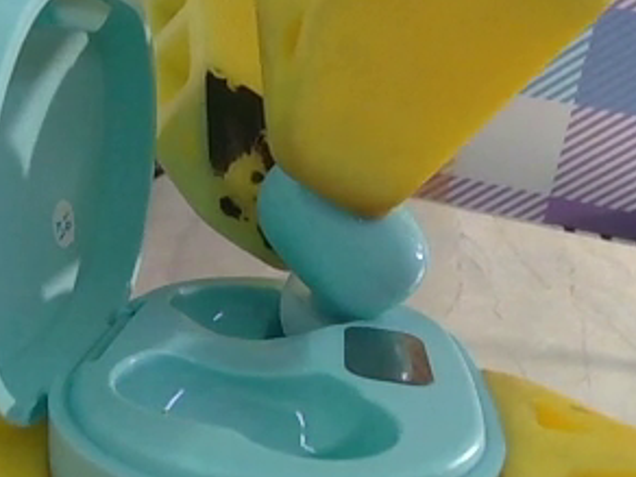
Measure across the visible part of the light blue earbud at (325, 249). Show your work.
True size ≈ 1.8 cm
Endpoints: (262, 230), (420, 279)
Size in pixels = √((420 - 262)² + (279 - 230)²) = 165 px
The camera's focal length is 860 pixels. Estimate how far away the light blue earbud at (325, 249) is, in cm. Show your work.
Distance from the camera = focal length × true size / size in pixels = 860 × 1.8 / 165 = 9.4 cm
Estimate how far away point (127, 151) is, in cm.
9.4
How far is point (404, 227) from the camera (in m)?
0.094
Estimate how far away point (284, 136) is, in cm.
8.8
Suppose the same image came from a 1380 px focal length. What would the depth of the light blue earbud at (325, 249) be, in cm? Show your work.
Distance from the camera = focal length × true size / size in pixels = 1380 × 1.8 / 165 = 15.1 cm
